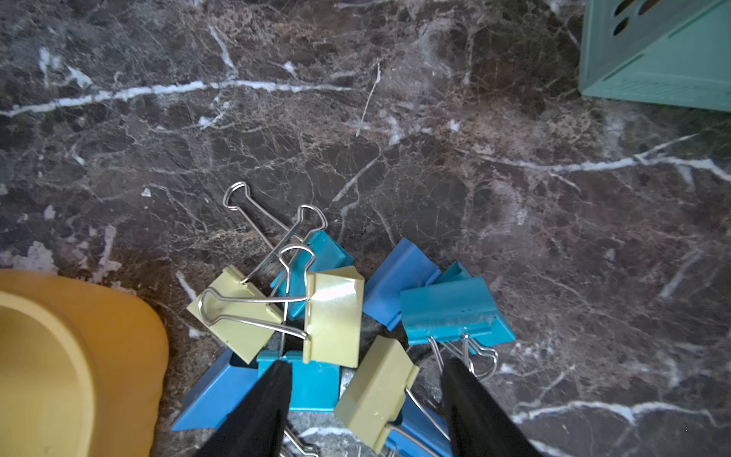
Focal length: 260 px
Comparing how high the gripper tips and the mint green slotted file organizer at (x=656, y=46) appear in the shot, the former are lower.
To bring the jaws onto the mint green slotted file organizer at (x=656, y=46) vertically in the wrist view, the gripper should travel 10.9 cm up.
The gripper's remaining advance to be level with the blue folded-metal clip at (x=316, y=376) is 4.0 cm.
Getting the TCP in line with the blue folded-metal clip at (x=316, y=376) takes 3.0 cm left and 5.8 cm down.
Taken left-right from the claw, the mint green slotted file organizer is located 15.6 cm right.
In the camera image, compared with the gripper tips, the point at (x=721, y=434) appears lower.
